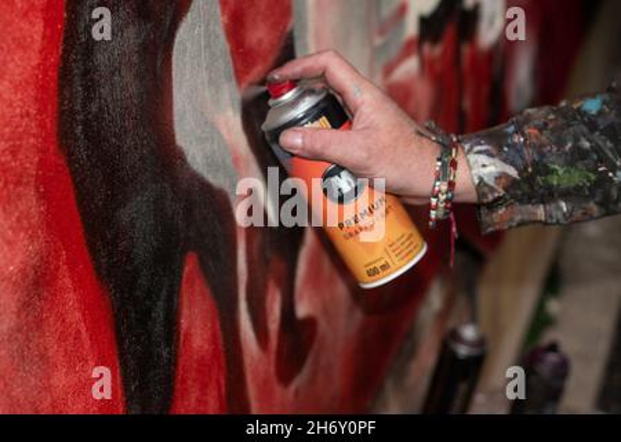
please estimate depth for the orange spray can at column 342, row 192 About 1059 mm.
How far off is the beaded bracelet at column 442, row 174 from whoever took this picture? I'd estimate 1119 mm.
The beaded bracelet at column 442, row 174 — how long is it? Around 84 mm long.
How long would a straight line from the beaded bracelet at column 442, row 174 to the orange spray can at column 342, row 192 be? Straight line: 107 mm.
